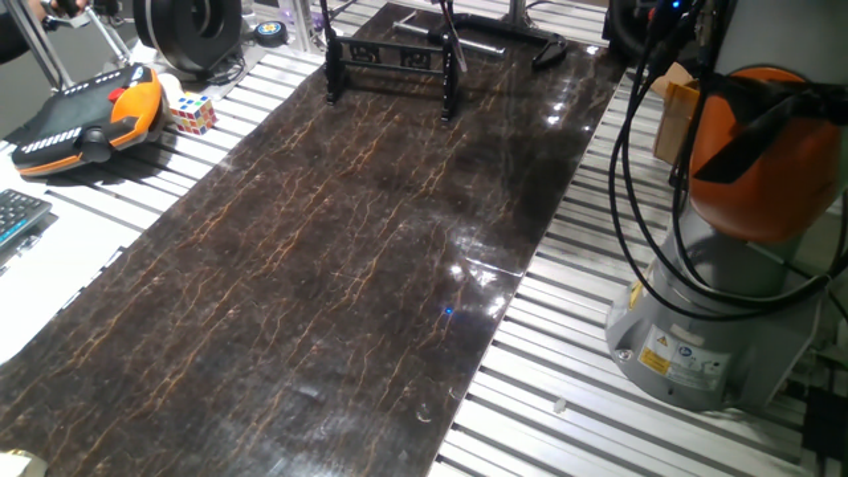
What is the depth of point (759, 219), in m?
0.496
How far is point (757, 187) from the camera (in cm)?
48.5
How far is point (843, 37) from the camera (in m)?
0.429
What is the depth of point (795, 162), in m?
0.466
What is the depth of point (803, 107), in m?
0.453
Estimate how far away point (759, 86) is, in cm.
46.7
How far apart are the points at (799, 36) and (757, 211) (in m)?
0.135
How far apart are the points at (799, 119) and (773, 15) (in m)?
0.080
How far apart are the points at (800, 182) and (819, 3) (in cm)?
13.0
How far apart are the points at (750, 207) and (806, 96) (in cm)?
9.3
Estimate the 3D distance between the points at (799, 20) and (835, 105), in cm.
6.7
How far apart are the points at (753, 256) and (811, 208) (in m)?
0.062
